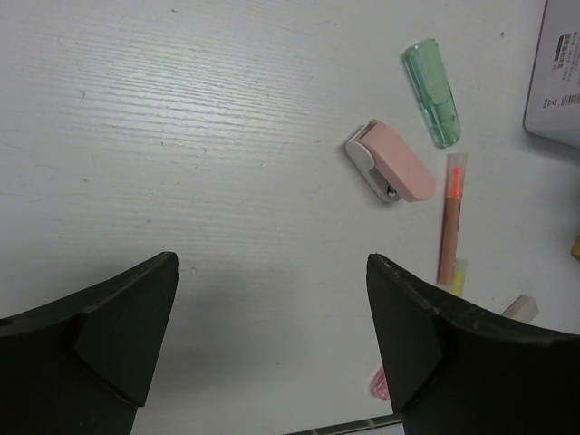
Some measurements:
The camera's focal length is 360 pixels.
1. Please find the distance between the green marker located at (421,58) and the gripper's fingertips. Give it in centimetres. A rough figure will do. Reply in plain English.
The fingertips are 21 centimeters from the green marker.
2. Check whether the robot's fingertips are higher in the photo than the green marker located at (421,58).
No.
